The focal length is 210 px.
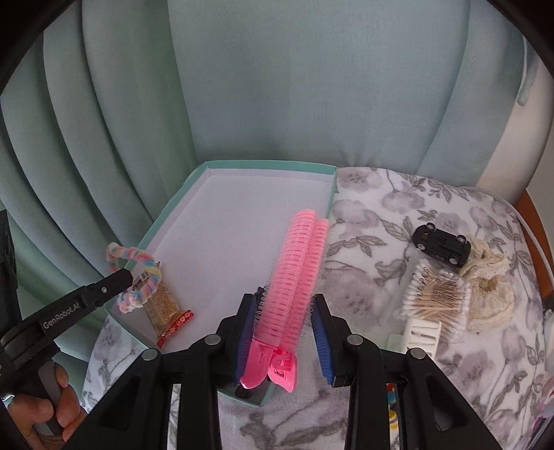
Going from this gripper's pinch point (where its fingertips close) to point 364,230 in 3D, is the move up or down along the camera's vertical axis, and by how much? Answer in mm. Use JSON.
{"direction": "up", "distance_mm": 53}

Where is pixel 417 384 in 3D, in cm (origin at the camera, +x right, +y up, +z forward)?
(4.4, -4.6, 4.7)

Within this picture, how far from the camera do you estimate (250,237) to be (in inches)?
10.29

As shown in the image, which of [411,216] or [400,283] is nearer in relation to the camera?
[400,283]

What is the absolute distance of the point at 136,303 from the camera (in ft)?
0.499

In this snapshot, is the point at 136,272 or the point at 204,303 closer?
the point at 204,303

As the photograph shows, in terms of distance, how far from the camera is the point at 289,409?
144mm

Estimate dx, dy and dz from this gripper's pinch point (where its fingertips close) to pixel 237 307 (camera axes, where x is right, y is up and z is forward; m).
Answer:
(-0.046, -0.029, 0.080)

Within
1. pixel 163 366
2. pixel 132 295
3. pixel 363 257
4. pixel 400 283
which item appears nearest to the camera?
pixel 163 366

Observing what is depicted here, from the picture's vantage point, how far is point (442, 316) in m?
0.144

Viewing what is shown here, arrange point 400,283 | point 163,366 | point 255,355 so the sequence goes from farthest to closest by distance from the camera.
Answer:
point 400,283
point 255,355
point 163,366

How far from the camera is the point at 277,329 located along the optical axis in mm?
100

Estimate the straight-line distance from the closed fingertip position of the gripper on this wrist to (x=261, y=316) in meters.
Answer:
0.025

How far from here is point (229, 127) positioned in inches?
11.81

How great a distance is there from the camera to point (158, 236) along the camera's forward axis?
280mm

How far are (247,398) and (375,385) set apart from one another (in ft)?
0.430

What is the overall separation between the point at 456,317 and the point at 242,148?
1.239 ft

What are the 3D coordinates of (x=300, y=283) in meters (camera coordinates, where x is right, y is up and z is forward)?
(0.011, -0.022, 0.115)

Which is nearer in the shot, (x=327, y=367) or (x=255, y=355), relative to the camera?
(x=327, y=367)

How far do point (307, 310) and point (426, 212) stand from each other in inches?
9.56

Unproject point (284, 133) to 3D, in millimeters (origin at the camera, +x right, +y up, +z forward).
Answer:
(5, 169, 294)

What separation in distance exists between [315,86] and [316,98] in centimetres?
1.8

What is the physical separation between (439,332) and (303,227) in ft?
0.436

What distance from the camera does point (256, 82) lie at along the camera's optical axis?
227mm

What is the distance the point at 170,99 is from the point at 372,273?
0.393 m

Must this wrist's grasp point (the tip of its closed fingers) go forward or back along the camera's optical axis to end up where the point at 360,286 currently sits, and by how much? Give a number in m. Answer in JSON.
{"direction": "forward", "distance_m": 0.075}

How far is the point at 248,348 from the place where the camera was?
8.6 centimetres
